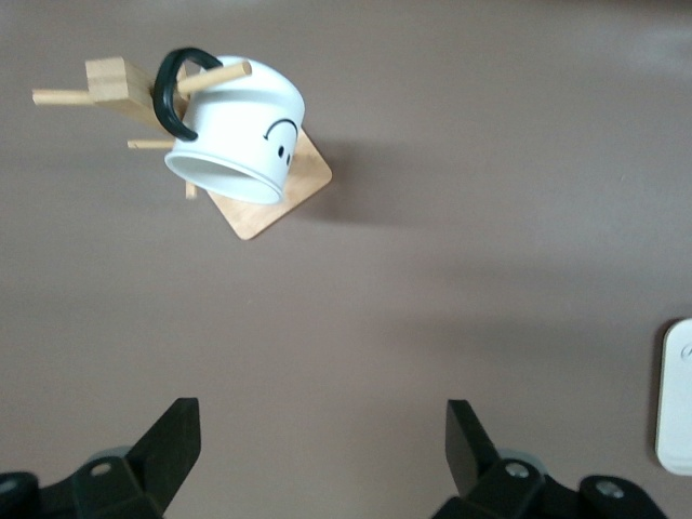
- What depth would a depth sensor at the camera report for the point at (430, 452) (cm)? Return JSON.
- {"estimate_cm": 61.0}
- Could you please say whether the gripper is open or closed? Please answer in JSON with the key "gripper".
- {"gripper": "open"}
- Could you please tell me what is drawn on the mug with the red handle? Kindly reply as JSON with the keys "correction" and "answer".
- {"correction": "The mug's handle is black or very dark green, not red.", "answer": "A simple cartoon face with dark lines is drawn on it."}
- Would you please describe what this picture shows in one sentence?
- A white mug with a dark handle and a simple face drawn on it hangs from a wooden peg stand on a plain grey-brown surface, with two black gripper fingers at the bottom and part of a white object at the right edge.
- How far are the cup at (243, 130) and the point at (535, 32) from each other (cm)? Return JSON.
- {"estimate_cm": 47.1}
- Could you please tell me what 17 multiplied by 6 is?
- It is 102.
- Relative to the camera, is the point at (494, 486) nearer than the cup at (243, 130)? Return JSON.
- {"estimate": true}
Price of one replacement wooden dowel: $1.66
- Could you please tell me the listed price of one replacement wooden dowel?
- $1.66
